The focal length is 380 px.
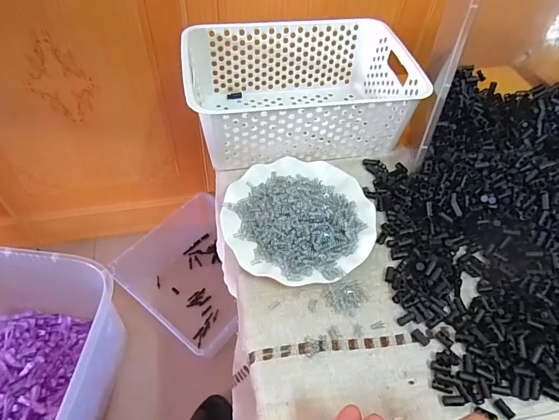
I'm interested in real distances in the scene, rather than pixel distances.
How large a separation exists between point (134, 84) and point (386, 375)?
0.622 metres

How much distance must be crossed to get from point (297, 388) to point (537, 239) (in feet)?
1.055

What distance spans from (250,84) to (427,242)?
0.374 metres

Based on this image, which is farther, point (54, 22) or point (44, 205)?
point (44, 205)

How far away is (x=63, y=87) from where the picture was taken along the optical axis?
0.669 metres

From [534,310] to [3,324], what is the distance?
3.246ft

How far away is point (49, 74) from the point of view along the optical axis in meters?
0.644

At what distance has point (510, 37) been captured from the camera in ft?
2.448

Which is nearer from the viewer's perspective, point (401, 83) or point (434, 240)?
point (434, 240)

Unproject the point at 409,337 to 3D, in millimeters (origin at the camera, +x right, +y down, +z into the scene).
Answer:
(136, 133, 396)

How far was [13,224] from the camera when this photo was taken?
90.6cm

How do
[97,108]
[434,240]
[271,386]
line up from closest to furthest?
1. [271,386]
2. [434,240]
3. [97,108]

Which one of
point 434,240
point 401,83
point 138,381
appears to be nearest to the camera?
point 434,240

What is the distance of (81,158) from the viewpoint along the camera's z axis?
80.1 cm

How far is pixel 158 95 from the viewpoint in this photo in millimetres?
712

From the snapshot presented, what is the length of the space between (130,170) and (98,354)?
1.224 feet

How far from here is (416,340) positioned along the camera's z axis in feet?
1.294

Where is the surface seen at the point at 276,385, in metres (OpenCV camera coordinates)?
(-0.003, 0.167, 0.360)

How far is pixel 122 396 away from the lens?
2.552ft

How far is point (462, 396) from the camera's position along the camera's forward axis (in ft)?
1.169

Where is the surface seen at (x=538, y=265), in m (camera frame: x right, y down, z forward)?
(0.287, 0.062, 0.419)

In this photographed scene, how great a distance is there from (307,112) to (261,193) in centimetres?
11.3

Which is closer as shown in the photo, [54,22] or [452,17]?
[54,22]
